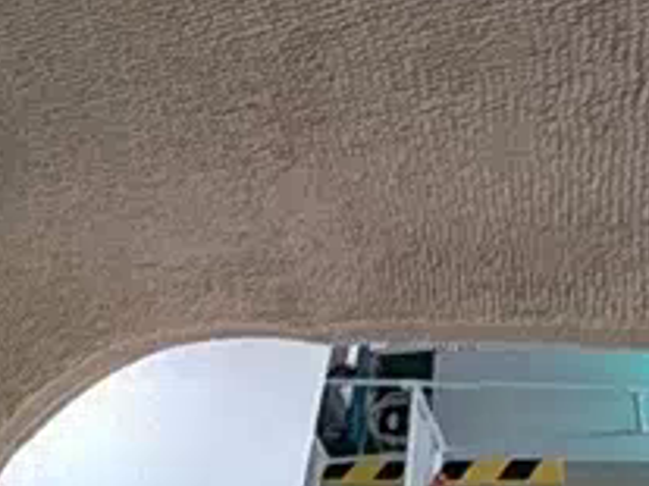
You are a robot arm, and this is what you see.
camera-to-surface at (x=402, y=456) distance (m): 2.32
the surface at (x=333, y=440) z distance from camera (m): 2.52
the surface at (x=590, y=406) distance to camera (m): 2.23
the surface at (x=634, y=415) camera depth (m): 2.16
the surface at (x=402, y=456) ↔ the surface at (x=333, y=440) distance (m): 0.29
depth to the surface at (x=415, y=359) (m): 2.67
